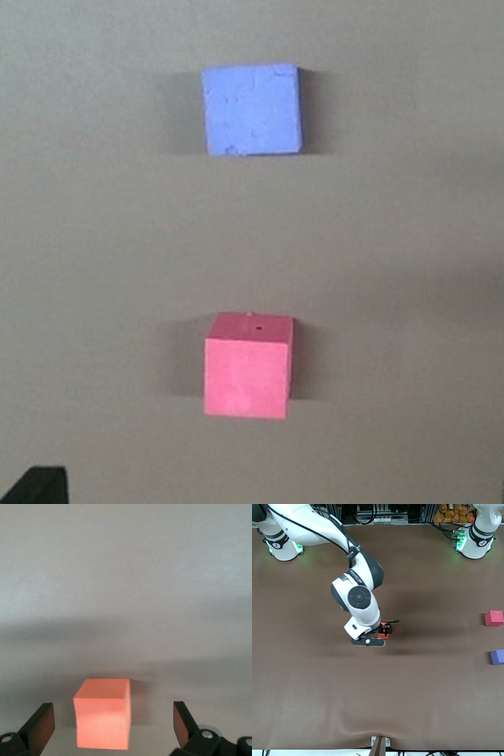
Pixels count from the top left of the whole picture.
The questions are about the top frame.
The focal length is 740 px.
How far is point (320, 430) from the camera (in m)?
0.600
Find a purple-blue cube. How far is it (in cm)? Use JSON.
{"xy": [252, 113], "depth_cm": 49.2}
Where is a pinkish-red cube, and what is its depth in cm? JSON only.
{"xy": [247, 366], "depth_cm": 52.8}
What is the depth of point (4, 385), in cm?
59.4
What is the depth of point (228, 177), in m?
0.559
